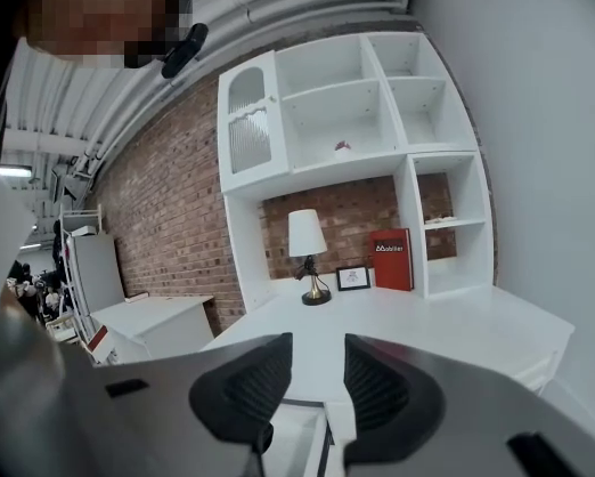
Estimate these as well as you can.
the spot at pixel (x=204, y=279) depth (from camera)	1.183 metres
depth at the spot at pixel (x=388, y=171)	0.674 metres
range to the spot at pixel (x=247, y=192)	0.747 metres
